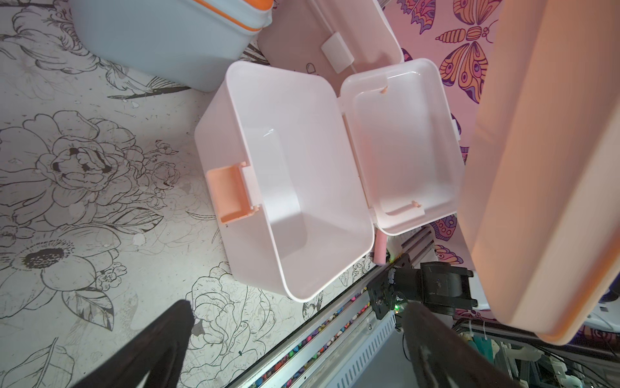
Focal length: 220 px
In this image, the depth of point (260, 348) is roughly 28.7 cm.
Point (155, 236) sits 23.8 cm from the camera.
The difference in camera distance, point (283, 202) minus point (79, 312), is 16.6 cm.
